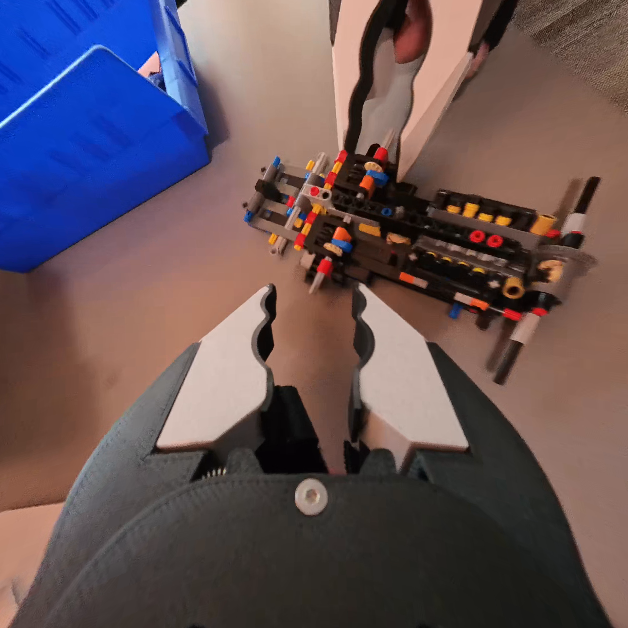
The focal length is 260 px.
Depth-wise, which is further back, the surface at <499, 222> or the surface at <108, 229>?
the surface at <108, 229>
Can you tell how far the surface at <158, 229> is from the camera?
0.254 metres
Q: distance between the surface at <158, 229> and the surface at <57, 257>?
0.145 metres
